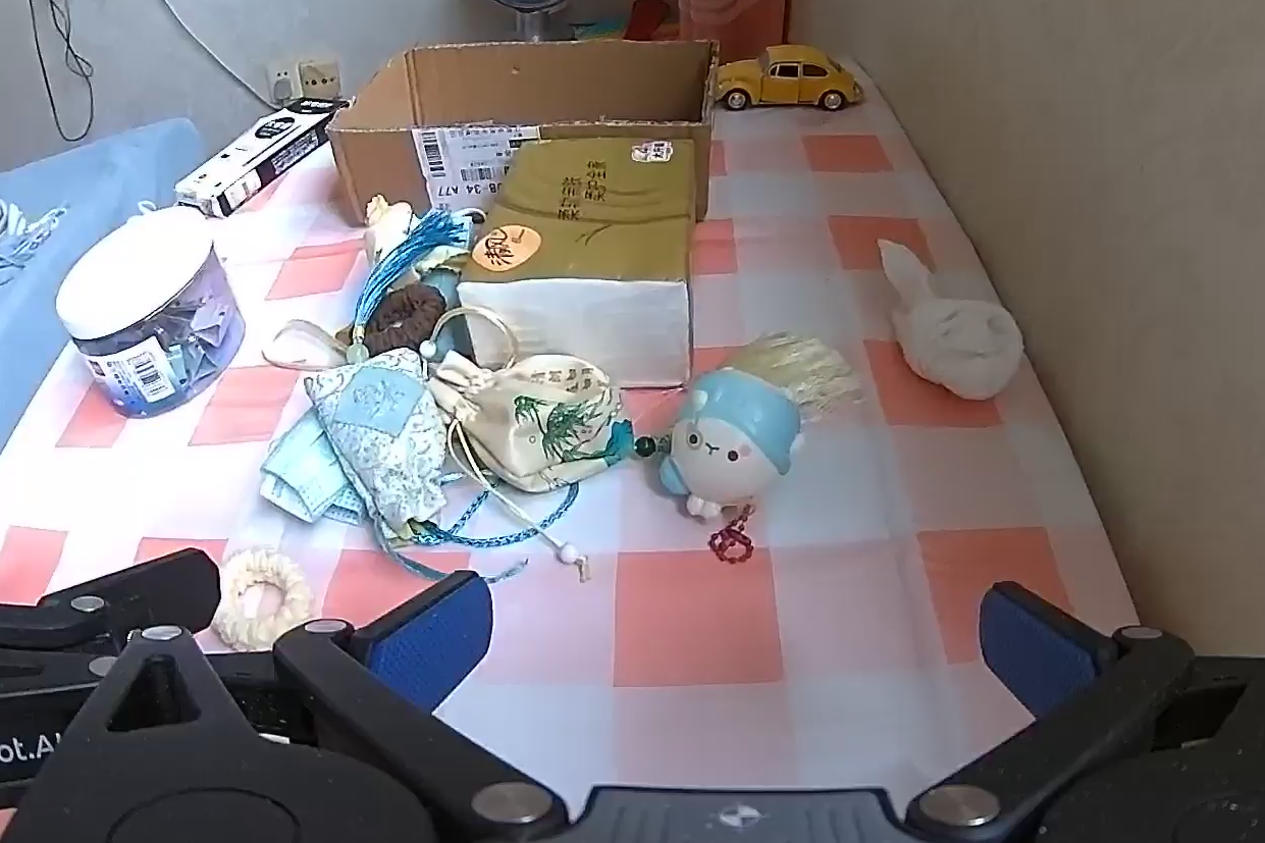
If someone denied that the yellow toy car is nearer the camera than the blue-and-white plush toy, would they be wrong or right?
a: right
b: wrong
a
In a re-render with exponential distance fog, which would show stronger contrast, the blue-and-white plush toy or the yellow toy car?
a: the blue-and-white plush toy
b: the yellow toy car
a
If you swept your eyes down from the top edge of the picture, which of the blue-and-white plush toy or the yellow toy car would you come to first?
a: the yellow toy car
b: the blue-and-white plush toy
a
